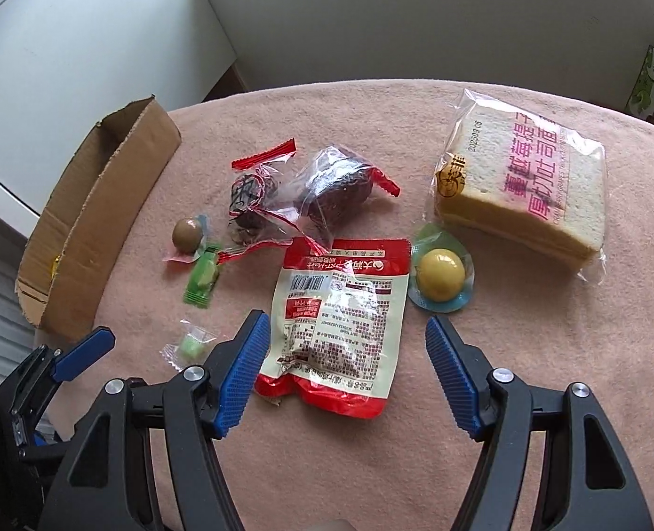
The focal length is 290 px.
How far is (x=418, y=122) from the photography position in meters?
0.194

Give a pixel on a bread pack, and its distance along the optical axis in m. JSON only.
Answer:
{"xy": [528, 184], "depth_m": 0.118}

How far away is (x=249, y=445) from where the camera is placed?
13.7 centimetres

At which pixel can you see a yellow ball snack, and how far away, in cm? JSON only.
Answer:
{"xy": [443, 273], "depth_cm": 13.4}

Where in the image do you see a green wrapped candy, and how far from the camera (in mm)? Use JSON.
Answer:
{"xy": [203, 278], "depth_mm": 185}

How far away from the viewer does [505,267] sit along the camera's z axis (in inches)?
5.48

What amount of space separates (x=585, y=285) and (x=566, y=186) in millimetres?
60

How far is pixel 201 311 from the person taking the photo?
0.179 m

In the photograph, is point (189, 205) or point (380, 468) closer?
point (380, 468)

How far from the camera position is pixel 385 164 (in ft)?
0.611

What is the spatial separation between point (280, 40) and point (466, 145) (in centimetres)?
65.9

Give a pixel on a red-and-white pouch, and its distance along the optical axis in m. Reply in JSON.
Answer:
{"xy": [339, 317], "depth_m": 0.144}

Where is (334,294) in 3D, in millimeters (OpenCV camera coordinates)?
(4, 15, 151)

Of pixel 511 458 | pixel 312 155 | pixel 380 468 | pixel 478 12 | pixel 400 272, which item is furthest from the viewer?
pixel 478 12

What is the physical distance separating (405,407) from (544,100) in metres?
0.267

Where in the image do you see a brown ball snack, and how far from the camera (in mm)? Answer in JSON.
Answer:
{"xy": [187, 233], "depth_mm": 192}

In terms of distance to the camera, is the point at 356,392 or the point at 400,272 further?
the point at 400,272

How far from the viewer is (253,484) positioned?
0.127 meters

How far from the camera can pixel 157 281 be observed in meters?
0.200

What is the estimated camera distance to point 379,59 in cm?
54.7

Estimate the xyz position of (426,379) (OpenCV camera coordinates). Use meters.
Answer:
(0.048, 0.057, 0.130)

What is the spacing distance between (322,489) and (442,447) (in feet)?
0.214
